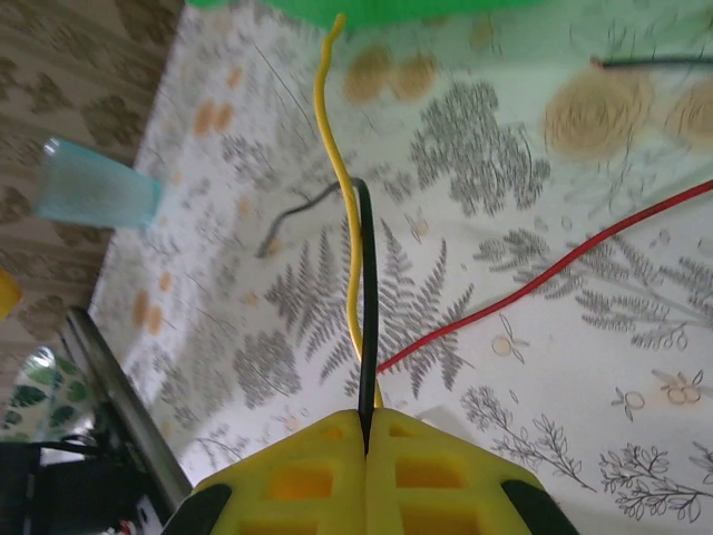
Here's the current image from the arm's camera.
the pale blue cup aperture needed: 68 mm
